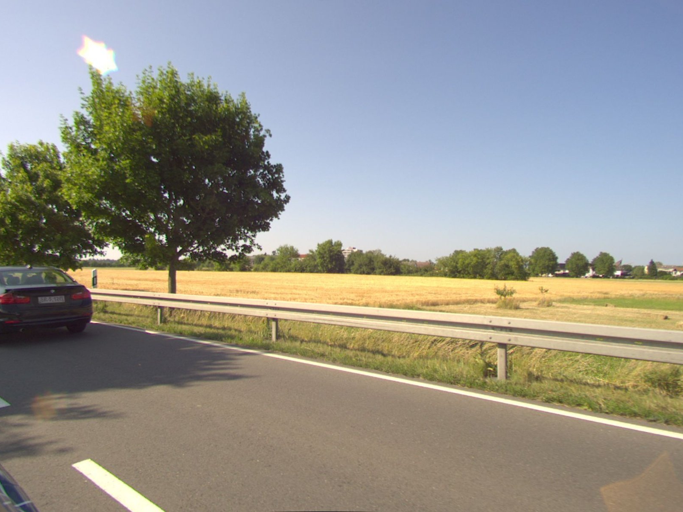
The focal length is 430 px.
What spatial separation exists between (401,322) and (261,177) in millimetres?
14130

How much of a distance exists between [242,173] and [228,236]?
2906 mm

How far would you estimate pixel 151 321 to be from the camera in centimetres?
1035

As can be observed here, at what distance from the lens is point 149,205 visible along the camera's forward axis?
1266 centimetres

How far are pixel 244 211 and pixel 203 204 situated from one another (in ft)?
5.41

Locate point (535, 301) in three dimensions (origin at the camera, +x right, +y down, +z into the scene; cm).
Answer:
(2147, 486, 4811)

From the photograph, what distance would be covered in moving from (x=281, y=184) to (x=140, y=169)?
522 centimetres

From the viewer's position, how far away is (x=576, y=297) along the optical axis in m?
55.7

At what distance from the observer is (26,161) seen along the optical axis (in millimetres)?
23478

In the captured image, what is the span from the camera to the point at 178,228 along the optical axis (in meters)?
13.5

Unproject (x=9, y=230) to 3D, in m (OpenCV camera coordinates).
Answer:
(-20.31, -1.54, 25.31)

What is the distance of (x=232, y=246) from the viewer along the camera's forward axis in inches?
592

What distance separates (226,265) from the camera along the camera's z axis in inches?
635

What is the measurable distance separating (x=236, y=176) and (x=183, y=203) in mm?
2387

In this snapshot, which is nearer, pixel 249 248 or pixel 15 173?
pixel 249 248

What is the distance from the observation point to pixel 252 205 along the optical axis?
14.7 m

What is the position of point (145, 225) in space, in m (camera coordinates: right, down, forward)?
(-6.92, -1.06, 14.77)

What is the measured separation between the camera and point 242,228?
1513 centimetres

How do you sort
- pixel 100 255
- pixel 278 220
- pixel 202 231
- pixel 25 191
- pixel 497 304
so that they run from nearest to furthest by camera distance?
pixel 202 231, pixel 278 220, pixel 25 191, pixel 100 255, pixel 497 304

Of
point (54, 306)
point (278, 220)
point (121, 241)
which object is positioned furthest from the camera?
point (278, 220)

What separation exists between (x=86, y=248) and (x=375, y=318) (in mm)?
18005

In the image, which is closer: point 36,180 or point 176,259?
point 176,259

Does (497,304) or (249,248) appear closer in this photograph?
(249,248)
